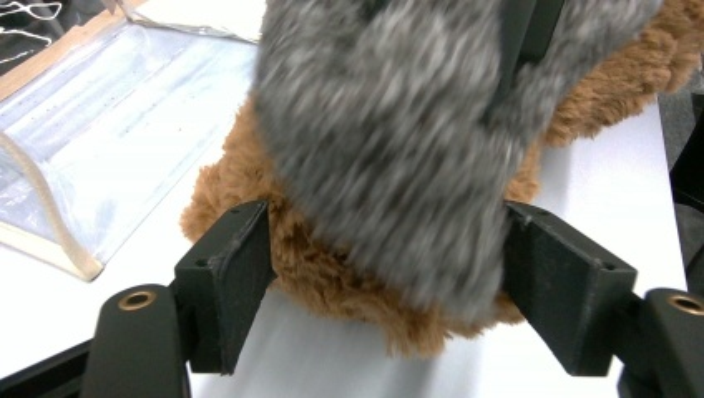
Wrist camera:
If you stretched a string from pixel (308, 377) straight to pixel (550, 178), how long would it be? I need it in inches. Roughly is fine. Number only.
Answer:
7
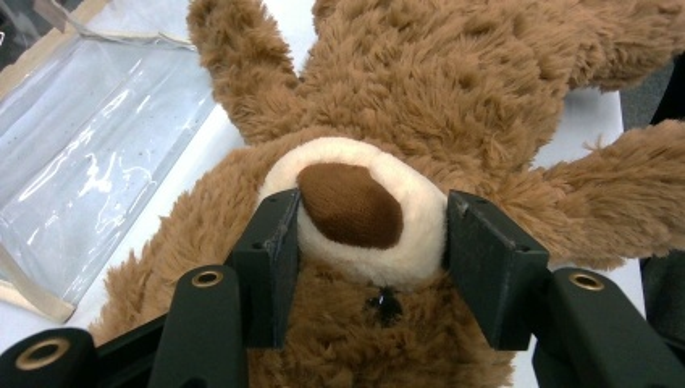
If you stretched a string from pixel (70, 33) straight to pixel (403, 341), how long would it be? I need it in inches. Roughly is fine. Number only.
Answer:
17
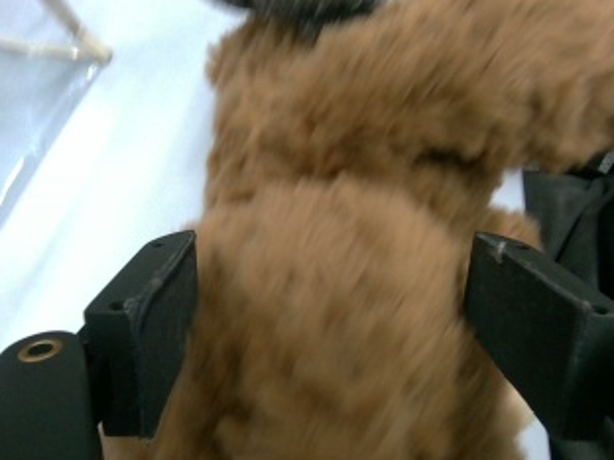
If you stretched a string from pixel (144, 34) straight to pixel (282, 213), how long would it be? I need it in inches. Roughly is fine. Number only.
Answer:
11
